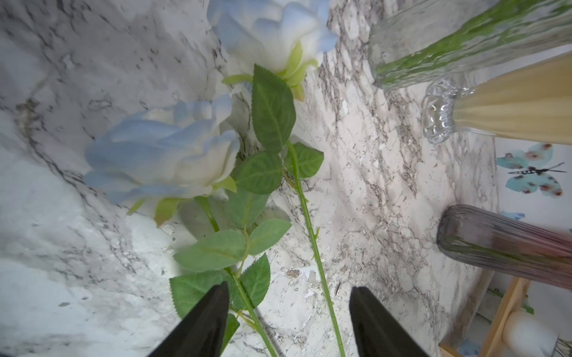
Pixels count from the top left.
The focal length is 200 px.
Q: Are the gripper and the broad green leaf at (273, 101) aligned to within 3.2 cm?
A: no
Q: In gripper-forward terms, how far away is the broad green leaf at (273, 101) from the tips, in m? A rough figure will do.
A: 0.06
